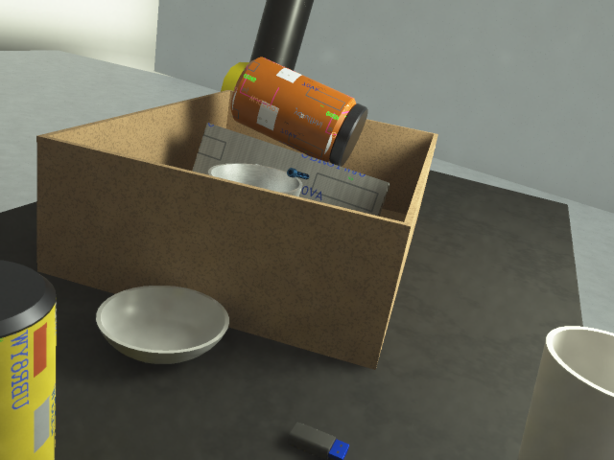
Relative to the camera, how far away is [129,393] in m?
0.376

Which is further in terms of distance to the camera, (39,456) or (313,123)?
(313,123)

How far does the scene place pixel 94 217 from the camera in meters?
0.469

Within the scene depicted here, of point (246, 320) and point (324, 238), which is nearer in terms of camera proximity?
point (324, 238)

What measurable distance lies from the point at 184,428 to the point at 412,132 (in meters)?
0.533

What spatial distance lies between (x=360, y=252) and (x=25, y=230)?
13.83 inches

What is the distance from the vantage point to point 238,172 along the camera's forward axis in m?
0.595

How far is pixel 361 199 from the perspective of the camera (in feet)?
2.049

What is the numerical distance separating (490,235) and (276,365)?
0.466 metres

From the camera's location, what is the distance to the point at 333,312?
17.36 inches

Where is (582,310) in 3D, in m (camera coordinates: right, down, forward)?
(1.004, 0.295, 2.115)

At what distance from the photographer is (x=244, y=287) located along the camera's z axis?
454 millimetres

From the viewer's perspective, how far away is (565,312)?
60.1 cm

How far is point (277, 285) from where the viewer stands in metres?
0.446

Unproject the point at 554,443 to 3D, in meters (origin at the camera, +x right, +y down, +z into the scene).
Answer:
(0.124, 0.107, 0.291)

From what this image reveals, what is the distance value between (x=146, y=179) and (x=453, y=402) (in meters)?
0.284

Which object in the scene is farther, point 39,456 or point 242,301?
point 242,301

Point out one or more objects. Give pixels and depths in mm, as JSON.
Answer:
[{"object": "bowl", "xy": [162, 323], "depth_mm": 451}, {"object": "jar", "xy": [297, 111], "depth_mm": 648}, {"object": "plug", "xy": [317, 443], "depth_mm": 349}]
